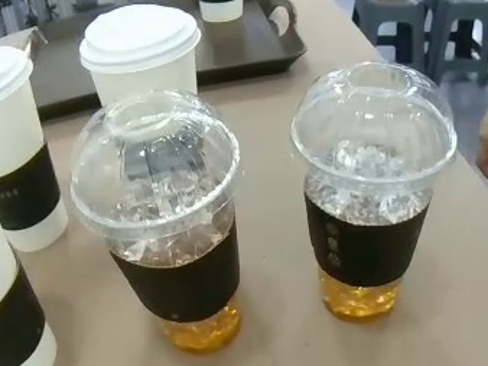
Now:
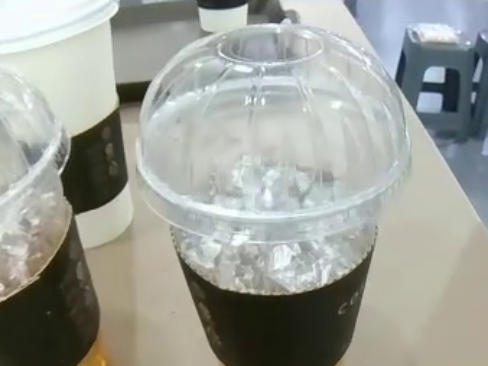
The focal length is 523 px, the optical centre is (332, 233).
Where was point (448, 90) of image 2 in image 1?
[400, 41]
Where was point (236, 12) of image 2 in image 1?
[234, 3]
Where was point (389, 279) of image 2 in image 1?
hidden
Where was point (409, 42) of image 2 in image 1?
[361, 0]
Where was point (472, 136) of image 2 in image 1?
hidden
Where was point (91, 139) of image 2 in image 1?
hidden
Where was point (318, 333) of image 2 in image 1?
[400, 246]
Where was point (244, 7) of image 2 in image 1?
out of view
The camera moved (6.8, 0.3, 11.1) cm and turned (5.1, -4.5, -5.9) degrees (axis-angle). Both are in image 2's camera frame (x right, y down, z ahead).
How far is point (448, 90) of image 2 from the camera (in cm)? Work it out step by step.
Same point in image 1: (400, 41)
Lens distortion: too large to triangulate
Estimated depth ≈ 217.9 cm
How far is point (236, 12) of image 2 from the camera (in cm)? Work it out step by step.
Same point in image 1: (234, 3)
Lens distortion: too large to triangulate
Estimated depth ≈ 62.2 cm
